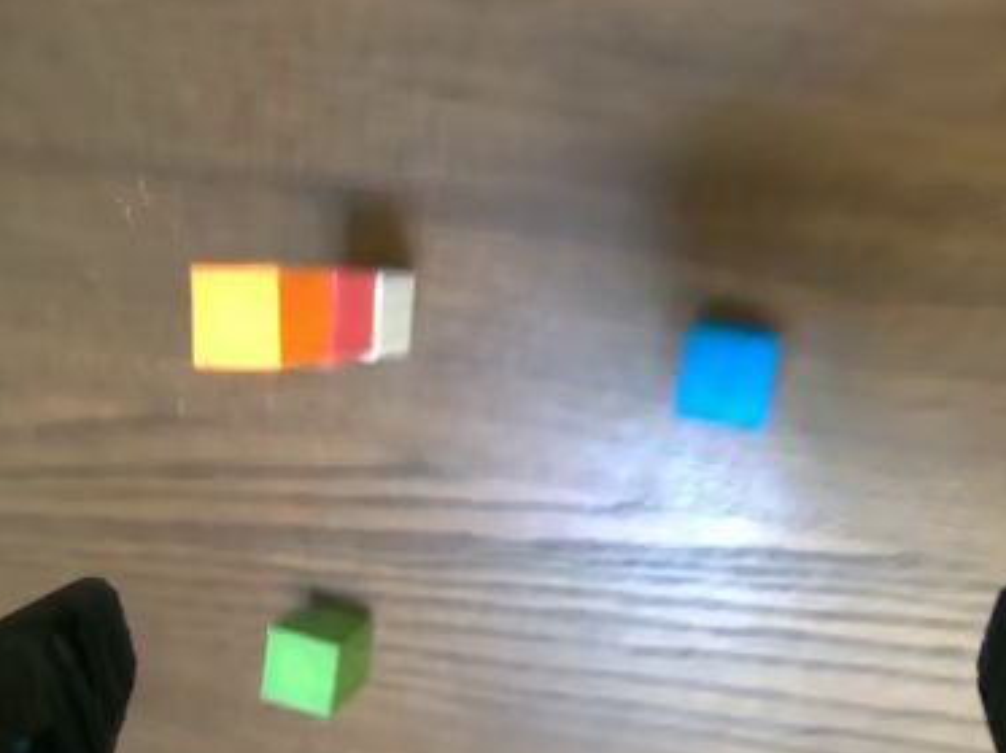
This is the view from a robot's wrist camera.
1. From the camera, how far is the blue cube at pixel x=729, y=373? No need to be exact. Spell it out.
Two hundred forty-seven millimetres.
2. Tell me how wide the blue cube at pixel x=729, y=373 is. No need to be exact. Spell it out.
Twenty-six millimetres.
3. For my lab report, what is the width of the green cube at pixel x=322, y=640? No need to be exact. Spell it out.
Thirty-four millimetres.
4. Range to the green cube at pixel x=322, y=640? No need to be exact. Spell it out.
Two hundred eighty-nine millimetres.
